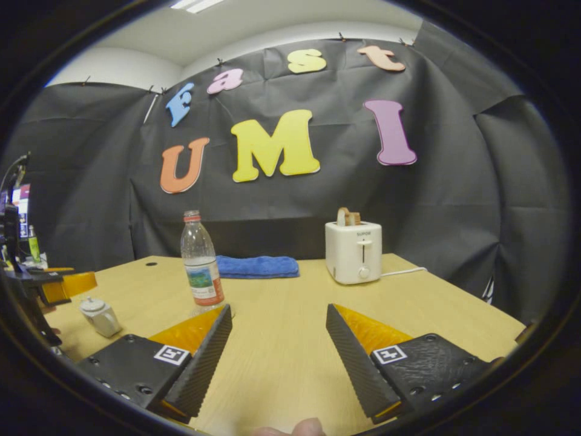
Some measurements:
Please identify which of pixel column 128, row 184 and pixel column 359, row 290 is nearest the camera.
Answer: pixel column 359, row 290
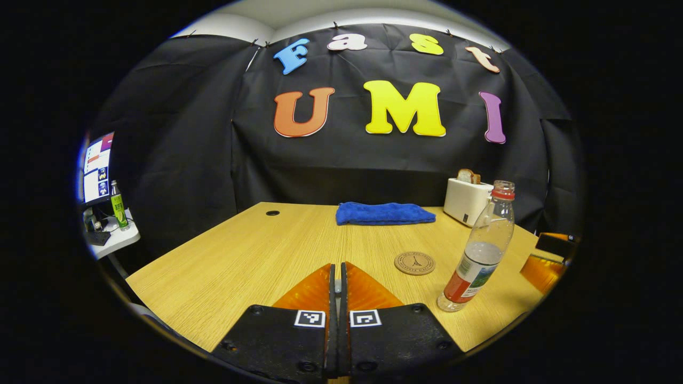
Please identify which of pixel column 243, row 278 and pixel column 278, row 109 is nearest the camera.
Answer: pixel column 243, row 278
